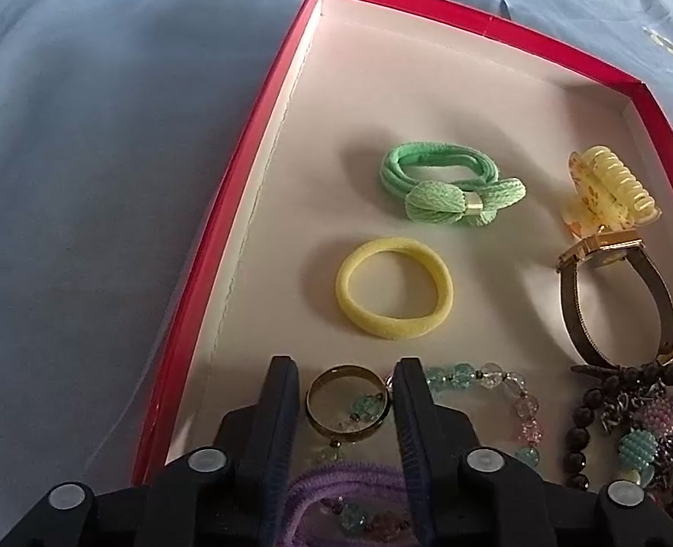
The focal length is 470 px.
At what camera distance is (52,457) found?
0.113 meters

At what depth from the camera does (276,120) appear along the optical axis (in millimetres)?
176

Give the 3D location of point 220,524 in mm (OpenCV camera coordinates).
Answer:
(-19, 42, 69)

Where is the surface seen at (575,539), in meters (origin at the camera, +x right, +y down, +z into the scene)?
(0.041, 0.047, 0.064)

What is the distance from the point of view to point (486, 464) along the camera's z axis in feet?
0.253

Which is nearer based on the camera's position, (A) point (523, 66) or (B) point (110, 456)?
(B) point (110, 456)

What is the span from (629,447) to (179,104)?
227 millimetres

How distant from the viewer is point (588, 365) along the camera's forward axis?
144mm

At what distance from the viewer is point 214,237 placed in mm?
121

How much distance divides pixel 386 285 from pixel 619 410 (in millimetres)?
92

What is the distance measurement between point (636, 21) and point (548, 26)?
0.502 ft

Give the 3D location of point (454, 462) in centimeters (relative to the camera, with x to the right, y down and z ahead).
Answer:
(2.2, 3.5, 8.1)

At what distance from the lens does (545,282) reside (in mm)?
165

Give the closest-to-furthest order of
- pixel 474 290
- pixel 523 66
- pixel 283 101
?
pixel 474 290
pixel 283 101
pixel 523 66

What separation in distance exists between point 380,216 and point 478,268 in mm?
40

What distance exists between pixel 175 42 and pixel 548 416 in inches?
10.00

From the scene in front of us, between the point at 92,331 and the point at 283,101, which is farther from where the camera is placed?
the point at 283,101

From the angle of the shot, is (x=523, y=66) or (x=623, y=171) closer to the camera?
(x=623, y=171)

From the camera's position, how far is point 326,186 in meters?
0.170

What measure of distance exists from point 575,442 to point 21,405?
0.574 ft

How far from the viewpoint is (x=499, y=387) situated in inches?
5.47

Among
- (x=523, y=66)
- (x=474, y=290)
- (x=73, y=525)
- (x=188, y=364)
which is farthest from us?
(x=523, y=66)

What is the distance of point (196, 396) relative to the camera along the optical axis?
0.387 feet
